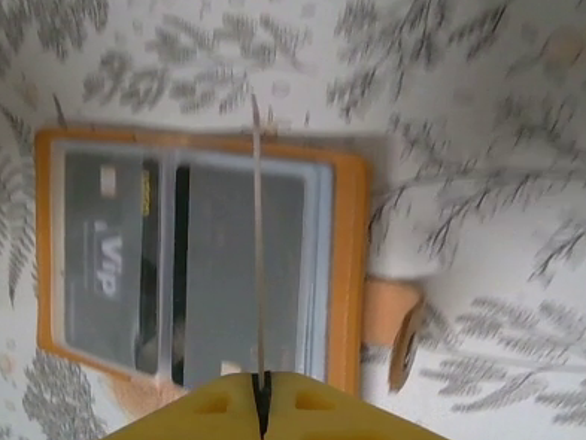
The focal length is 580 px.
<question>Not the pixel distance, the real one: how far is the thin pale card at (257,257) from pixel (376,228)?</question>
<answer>about 4 cm</answer>
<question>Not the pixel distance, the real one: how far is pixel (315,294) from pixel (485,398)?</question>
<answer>about 6 cm</answer>
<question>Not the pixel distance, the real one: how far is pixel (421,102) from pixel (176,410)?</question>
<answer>about 13 cm</answer>
